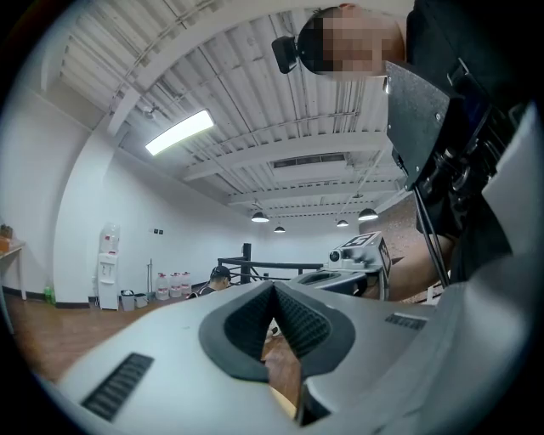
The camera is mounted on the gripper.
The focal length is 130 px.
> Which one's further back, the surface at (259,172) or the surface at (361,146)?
The more distant is the surface at (259,172).
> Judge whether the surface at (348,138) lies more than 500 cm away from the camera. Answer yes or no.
No.
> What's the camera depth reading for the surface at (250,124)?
I'd say 283 cm.
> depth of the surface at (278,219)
The depth is 956 cm.
